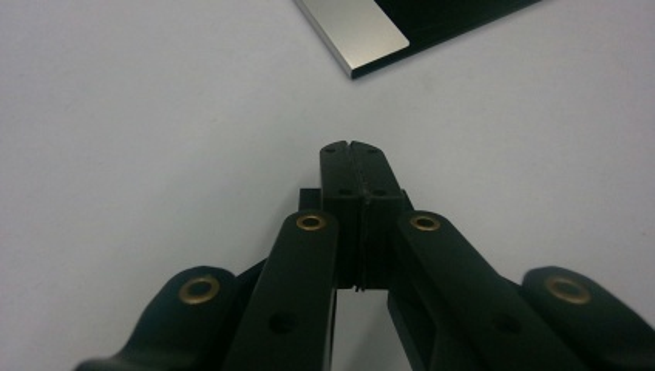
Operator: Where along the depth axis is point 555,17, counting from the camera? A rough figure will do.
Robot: 0.15 m
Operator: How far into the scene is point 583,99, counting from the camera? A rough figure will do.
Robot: 0.13 m
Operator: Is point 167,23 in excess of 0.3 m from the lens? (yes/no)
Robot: no
